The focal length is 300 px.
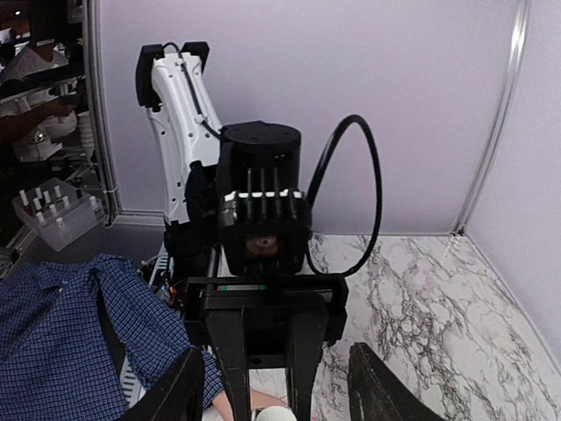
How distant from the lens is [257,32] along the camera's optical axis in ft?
1.828

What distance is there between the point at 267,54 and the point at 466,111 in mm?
533

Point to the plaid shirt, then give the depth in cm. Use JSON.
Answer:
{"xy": [56, 342], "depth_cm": 35.9}

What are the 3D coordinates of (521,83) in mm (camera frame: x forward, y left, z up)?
(572, -665, 332)

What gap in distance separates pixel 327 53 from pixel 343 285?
560 millimetres

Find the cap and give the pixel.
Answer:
[273, 413]

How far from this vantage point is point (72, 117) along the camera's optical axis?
119.6 centimetres

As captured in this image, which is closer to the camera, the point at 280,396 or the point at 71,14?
the point at 280,396

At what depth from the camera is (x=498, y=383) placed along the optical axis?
1.247 feet

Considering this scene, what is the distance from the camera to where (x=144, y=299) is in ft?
1.510

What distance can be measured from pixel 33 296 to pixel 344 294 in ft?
1.882

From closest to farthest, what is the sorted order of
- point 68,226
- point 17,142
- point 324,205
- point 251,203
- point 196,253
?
point 251,203
point 196,253
point 68,226
point 324,205
point 17,142

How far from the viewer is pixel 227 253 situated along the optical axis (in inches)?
5.11

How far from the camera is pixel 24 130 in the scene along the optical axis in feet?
3.048

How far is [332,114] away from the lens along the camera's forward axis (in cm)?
65.9

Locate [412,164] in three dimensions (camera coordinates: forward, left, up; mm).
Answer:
(733, -366, 113)

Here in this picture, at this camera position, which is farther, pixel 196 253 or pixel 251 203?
pixel 196 253

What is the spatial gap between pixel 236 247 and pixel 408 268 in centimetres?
63.8

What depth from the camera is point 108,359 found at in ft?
1.277
